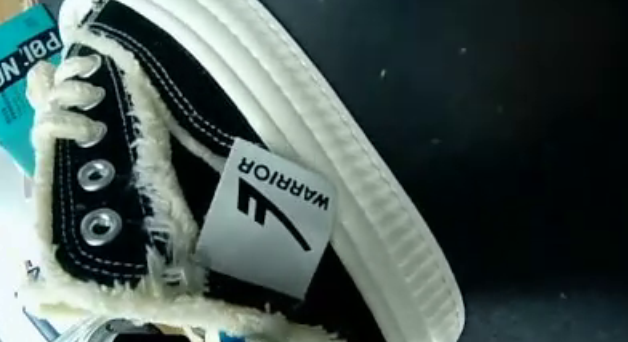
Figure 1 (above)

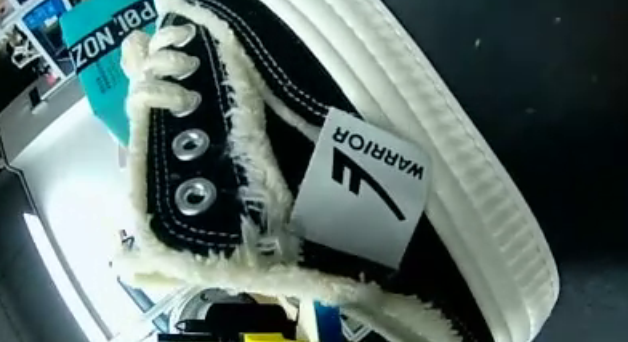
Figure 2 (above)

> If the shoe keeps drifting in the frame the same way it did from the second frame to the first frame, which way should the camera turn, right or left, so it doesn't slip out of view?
left
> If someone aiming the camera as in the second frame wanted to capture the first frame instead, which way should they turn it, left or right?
right
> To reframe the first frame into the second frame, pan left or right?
left
